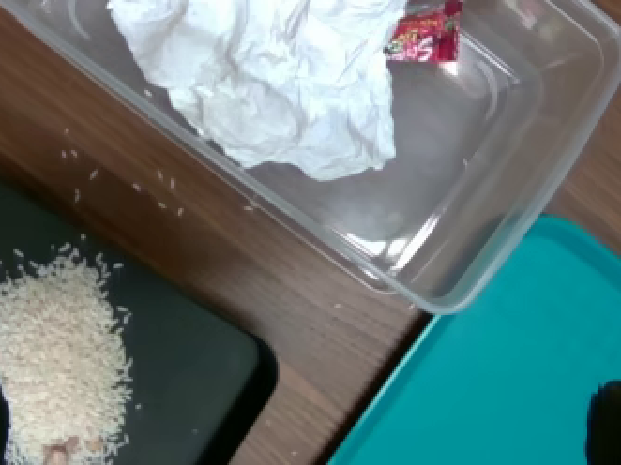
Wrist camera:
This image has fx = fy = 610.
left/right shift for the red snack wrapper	Right: 81 millimeters
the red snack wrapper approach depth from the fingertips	332 millimeters
